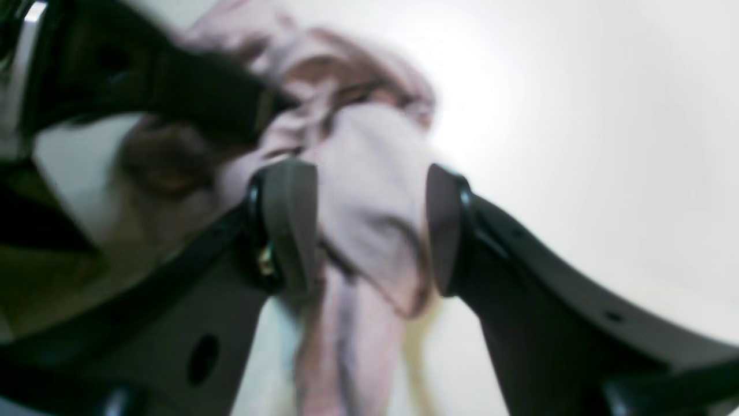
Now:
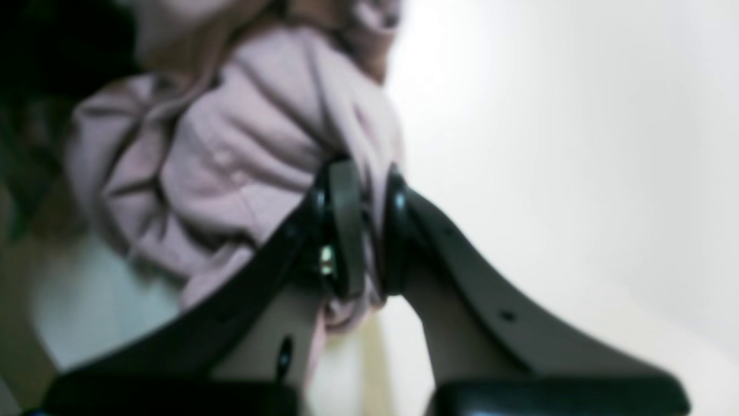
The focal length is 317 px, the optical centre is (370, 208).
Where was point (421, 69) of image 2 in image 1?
[482, 148]
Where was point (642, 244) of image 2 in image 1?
[716, 258]
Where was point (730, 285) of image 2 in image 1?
out of view
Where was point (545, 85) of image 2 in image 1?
[585, 142]
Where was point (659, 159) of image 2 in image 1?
[707, 182]
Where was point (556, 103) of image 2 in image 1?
[598, 153]
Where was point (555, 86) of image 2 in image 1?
[594, 141]
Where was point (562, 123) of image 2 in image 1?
[608, 168]
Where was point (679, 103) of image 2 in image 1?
[710, 133]
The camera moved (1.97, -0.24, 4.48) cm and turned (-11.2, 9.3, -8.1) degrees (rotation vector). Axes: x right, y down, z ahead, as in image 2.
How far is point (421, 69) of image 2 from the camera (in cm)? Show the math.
Match in image 1: (482, 148)
Lens distortion: small
With the camera's turn undone = (482, 148) rotated by (11.2, -9.3, 8.1) degrees = (443, 98)
Shift in y = 98 - 69 = 29 px
Pixels from centre = 98 - 208 = -110 px
Depth = (focal length * move down - pixels from centre * move ahead) / shift = (317 * (-0.24) - (-110) * 4.48) / 29 = (-76.08 - (-492.8)) / 29 = 416.72 / 29 = 14.4 cm
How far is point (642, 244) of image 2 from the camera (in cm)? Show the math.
Match in image 1: (716, 258)
Lens distortion: too large to triangulate
Estimated depth: about 15.1 cm
